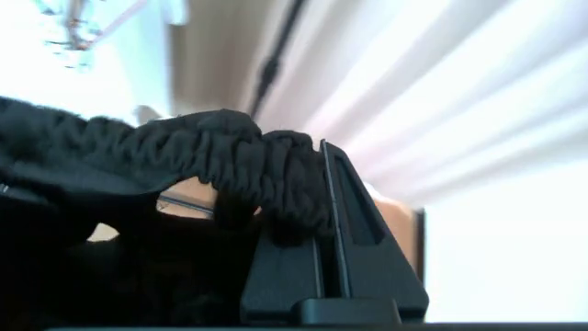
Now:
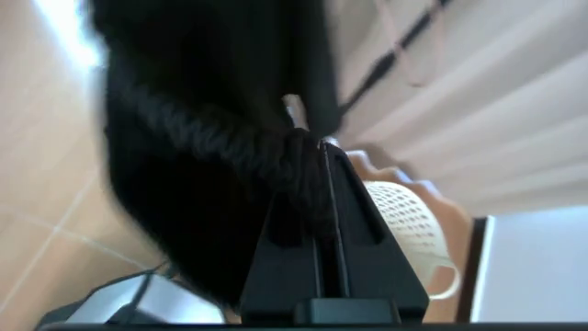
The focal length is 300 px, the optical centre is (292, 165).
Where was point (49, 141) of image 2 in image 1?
out of view
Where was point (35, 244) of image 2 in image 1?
out of view
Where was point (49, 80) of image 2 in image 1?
out of view
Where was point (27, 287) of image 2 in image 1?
out of view
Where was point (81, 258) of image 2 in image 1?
out of view
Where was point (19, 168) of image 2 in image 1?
out of view
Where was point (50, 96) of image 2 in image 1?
out of view
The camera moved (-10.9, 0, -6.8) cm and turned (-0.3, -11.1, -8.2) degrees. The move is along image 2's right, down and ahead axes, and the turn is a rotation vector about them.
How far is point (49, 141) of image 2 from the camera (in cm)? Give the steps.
Match in image 1: out of view, so can't triangulate
Depth by eye ≈ 114.0 cm
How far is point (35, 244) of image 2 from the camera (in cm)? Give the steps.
Match in image 1: out of view, so can't triangulate
Depth by eye ≈ 102.1 cm
